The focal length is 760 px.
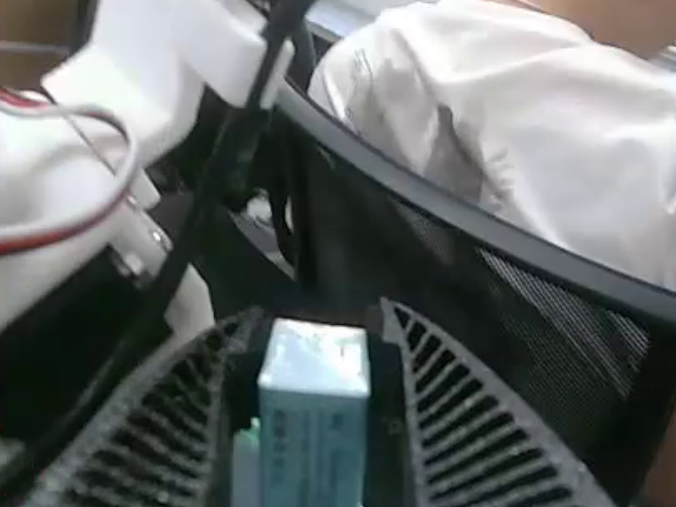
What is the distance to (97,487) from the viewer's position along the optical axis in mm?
91

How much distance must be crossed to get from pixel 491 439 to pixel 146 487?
42mm

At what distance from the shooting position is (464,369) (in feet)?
0.354

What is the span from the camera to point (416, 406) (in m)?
0.102

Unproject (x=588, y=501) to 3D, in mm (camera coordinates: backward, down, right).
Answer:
(-89, 29, 29)

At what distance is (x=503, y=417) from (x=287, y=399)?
0.034 metres

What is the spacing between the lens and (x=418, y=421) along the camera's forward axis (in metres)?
0.100

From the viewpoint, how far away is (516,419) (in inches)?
3.91

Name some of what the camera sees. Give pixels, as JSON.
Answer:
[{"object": "pale blue eraser", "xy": [311, 469]}]

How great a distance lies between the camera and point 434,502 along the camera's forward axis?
8.9 centimetres

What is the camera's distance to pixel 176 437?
9.9 cm

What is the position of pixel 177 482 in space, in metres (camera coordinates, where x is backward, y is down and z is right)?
(-0.093, 0.027, -0.019)

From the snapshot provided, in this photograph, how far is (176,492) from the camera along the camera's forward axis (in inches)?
3.62
